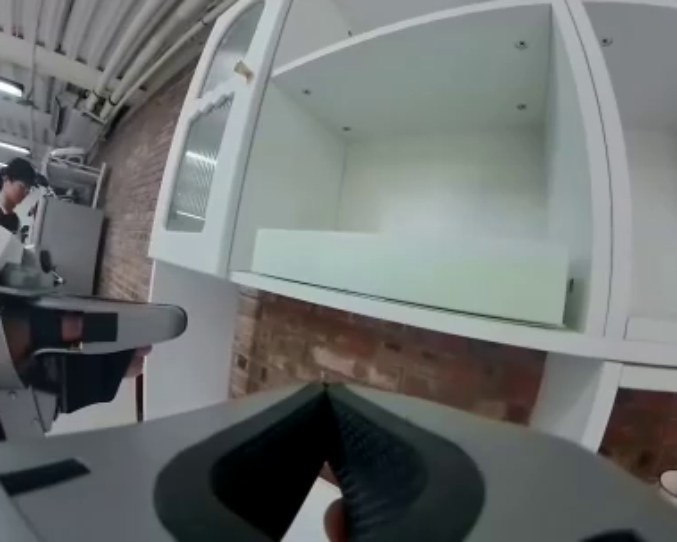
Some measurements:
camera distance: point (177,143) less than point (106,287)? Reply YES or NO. YES
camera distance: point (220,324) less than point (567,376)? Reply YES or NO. NO
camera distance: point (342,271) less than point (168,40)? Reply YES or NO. YES
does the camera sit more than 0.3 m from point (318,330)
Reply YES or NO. YES
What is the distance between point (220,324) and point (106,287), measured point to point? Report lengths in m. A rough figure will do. 1.84 m
